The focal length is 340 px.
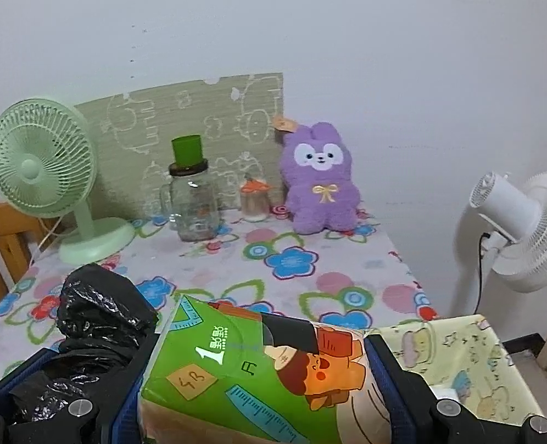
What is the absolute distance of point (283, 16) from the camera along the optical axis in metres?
0.58

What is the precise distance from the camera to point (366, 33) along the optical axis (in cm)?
59.8

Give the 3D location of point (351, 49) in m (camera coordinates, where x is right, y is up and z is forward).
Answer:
(0.157, 0.354, 0.612)

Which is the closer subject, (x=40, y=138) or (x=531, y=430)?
(x=531, y=430)

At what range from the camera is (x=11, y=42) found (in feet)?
1.71

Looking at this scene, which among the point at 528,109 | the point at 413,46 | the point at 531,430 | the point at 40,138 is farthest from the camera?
the point at 528,109

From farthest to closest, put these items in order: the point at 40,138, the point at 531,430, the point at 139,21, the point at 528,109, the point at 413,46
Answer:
the point at 528,109, the point at 413,46, the point at 139,21, the point at 40,138, the point at 531,430

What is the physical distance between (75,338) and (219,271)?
38.5cm

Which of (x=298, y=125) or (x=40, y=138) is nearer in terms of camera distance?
(x=40, y=138)

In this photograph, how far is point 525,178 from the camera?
0.74 m

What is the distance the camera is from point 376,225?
62.3 cm

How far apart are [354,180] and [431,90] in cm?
27.5

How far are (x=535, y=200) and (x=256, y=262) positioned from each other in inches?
24.41

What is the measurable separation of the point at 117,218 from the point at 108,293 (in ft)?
2.00

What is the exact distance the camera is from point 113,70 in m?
0.60

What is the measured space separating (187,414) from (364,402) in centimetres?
4.9

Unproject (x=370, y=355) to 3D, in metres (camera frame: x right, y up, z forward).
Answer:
(0.031, -0.042, 0.100)

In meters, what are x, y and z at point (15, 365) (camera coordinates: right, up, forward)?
(-0.353, -0.186, 0.330)

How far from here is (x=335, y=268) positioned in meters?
0.50

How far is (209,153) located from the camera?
0.69 m

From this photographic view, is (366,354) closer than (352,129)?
Yes

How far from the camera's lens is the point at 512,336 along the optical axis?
40.79 inches

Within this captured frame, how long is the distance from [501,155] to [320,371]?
34.30 inches
